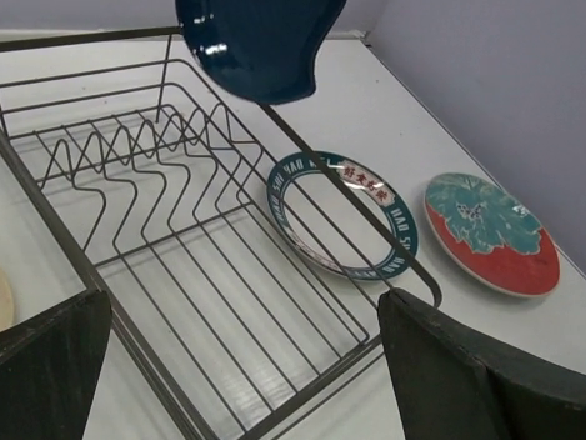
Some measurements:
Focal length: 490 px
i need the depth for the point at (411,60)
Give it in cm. Roughly 96.9 cm.
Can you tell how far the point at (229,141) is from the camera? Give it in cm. Roughly 59.4 cm.
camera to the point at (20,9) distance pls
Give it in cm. Roughly 60.8 cm.
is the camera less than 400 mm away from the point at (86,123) No.
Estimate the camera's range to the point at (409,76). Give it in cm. Roughly 98.0 cm.
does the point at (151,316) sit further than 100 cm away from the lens No.
